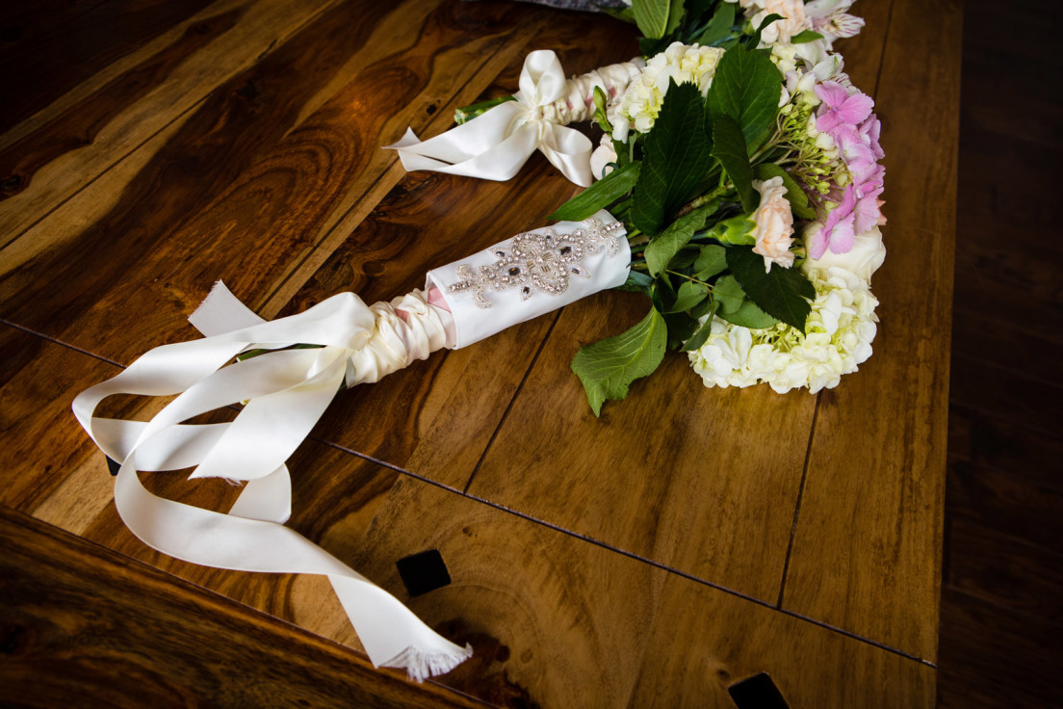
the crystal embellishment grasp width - 4.0 cm
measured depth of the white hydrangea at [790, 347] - 51.7 cm
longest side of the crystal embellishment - 11.5 cm
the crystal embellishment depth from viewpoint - 53.5 cm
